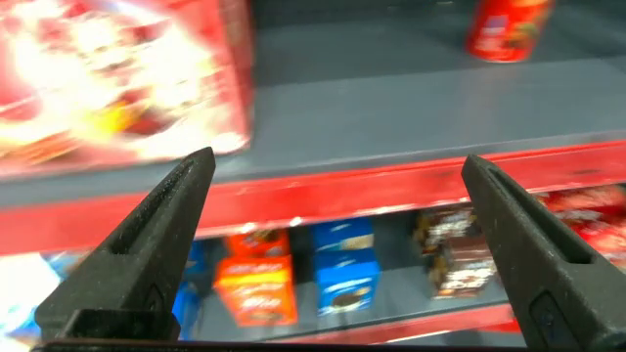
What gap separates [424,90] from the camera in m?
0.332

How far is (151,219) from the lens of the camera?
89 mm

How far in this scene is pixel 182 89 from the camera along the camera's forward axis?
0.222 meters

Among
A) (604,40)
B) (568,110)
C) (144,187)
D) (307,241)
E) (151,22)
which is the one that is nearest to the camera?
(151,22)

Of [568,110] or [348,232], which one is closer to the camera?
[568,110]

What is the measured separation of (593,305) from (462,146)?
22.3 cm

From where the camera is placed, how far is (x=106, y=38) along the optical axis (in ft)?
0.624

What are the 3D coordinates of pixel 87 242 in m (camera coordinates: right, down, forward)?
(-0.180, 0.050, 0.258)

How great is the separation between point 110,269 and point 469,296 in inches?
25.81

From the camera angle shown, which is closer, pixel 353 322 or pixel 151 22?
pixel 151 22

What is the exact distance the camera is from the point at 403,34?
0.419m

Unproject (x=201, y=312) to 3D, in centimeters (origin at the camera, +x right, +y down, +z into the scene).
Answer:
(-19.7, 23.8, 57.9)

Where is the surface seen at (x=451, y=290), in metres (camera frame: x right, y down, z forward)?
(0.250, 0.198, 0.574)

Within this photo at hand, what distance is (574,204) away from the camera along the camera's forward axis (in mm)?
583

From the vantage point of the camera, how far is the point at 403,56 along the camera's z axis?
38.1 cm

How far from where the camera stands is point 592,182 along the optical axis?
0.297 metres

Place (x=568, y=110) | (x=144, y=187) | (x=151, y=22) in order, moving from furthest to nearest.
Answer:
1. (x=568, y=110)
2. (x=144, y=187)
3. (x=151, y=22)

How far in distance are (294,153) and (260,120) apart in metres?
0.057

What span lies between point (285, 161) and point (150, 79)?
0.111 m

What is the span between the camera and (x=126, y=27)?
188 mm

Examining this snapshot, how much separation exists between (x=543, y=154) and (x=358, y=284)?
32.7 cm

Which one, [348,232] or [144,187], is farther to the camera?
[348,232]

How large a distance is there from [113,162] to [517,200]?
0.272m
